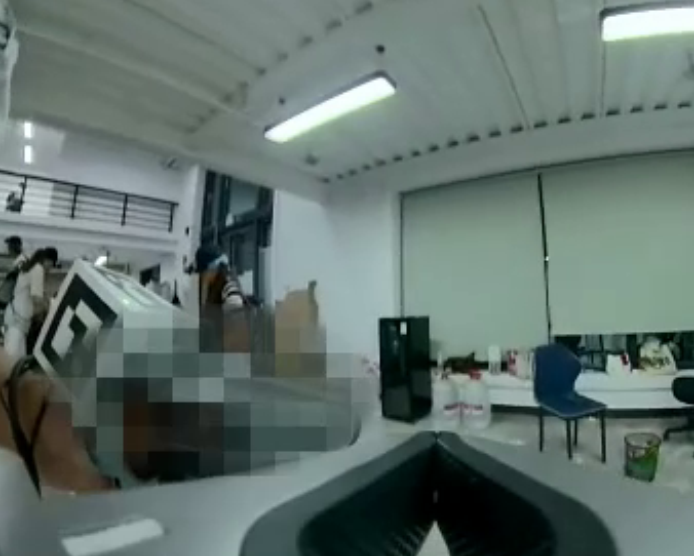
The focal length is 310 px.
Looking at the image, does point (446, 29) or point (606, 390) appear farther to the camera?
point (606, 390)

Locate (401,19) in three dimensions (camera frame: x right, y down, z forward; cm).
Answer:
(21.0, -148.0, 147.8)

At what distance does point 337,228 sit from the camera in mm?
4569

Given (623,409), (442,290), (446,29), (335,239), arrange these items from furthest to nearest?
(335,239), (442,290), (623,409), (446,29)

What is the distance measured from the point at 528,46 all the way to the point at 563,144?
1.329 metres

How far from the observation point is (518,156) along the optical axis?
2845mm

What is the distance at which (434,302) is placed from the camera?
144.34 inches

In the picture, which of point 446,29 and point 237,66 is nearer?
point 446,29

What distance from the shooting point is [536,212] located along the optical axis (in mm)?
2868

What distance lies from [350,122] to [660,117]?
3.152 m

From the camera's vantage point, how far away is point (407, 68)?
2147mm

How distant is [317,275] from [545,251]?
322.6 cm

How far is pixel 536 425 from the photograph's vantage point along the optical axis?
239.9 centimetres

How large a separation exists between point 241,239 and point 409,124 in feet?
16.302

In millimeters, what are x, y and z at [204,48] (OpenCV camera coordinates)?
(-1141, -1630, 2018)

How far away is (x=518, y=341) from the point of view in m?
2.945

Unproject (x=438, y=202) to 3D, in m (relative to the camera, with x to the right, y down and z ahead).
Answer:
(1.102, -0.963, 3.700)

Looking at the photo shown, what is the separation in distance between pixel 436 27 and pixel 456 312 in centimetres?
285.2

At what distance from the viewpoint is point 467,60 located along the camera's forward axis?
193.4 cm

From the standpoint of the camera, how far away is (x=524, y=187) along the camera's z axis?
2.968m

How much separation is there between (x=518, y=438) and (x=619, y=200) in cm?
260.7

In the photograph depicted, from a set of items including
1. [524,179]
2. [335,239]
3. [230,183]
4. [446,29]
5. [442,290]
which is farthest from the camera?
[230,183]

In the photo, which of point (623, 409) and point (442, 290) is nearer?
point (623, 409)
